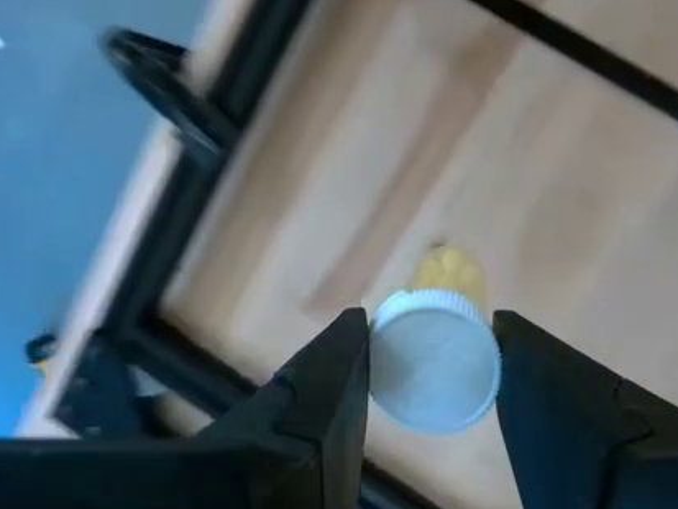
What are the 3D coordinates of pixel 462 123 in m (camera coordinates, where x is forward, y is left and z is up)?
(0.246, -0.058, 0.062)

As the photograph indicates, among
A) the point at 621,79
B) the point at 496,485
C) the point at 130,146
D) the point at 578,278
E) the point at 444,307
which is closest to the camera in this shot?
the point at 444,307

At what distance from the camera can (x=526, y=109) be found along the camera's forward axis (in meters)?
0.236

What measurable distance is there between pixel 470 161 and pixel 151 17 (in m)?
1.110

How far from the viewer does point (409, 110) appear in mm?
251

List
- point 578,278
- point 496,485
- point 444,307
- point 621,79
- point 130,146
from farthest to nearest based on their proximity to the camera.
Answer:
point 130,146 → point 496,485 → point 578,278 → point 621,79 → point 444,307

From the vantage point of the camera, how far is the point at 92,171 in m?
1.268

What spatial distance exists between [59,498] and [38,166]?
146.1 centimetres

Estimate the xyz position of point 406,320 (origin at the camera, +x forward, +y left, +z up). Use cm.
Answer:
(9.3, -1.2, -1.2)

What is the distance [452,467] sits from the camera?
27.5cm

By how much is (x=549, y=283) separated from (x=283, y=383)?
0.676ft

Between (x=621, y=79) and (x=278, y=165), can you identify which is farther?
(x=278, y=165)

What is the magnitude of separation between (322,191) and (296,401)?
21.2 centimetres

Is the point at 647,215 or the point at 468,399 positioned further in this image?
the point at 647,215

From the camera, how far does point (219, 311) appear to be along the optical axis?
0.996 feet

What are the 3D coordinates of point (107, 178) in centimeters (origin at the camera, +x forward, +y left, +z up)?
(126.0, 52.3, 17.5)

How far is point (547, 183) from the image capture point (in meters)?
0.240

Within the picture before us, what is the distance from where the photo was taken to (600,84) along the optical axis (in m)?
0.225

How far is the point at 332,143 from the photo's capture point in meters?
0.266

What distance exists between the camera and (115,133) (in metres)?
1.233

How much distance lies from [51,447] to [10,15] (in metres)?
1.517

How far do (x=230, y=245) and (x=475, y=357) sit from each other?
0.718ft

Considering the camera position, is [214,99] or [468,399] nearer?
[468,399]
